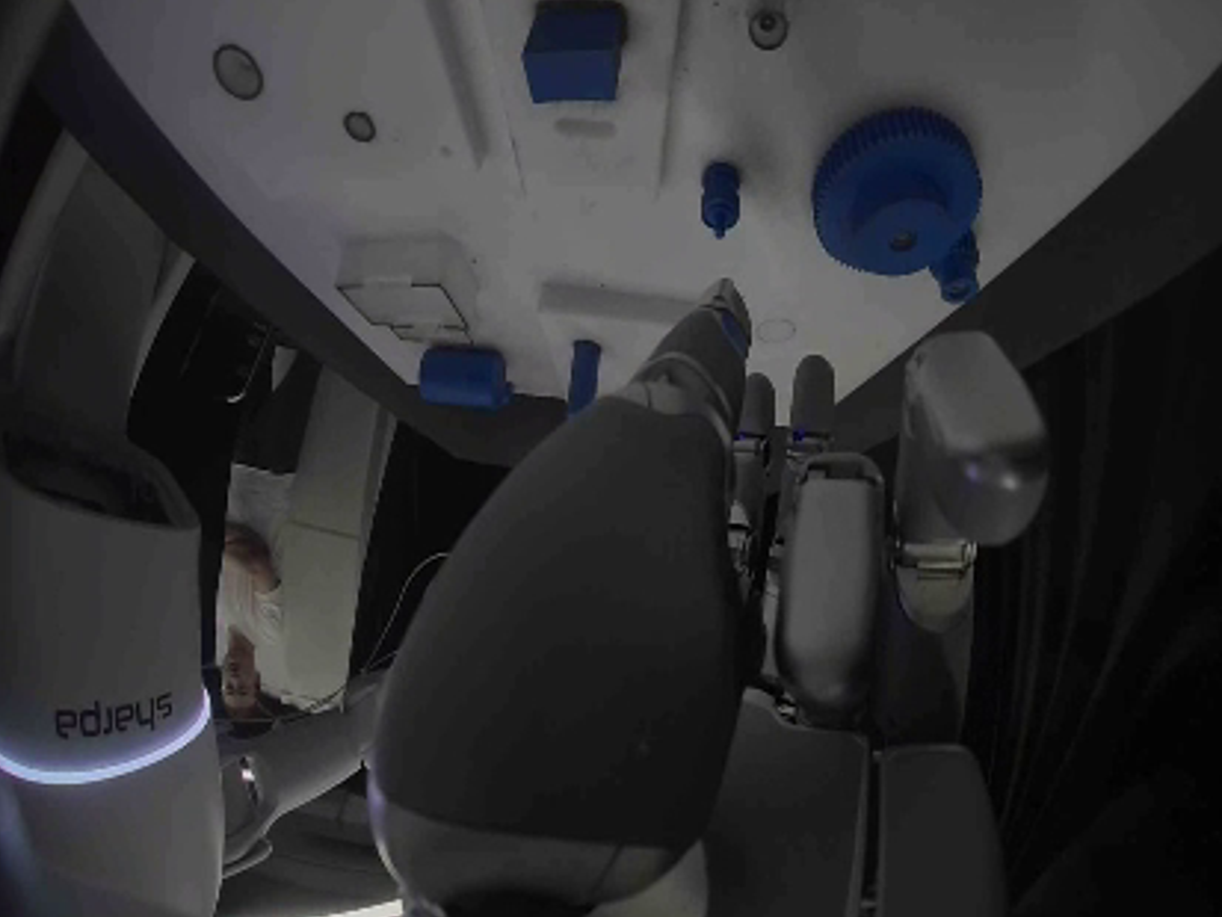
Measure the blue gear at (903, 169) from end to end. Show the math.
Physical size ≈ 4.9 cm
Edges: (881, 274), (918, 106)
Size in the image = √((918 − 881)² + (274 − 106)²) = 172 px
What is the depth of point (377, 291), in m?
0.172
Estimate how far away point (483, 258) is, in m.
0.181
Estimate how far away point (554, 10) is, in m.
0.076
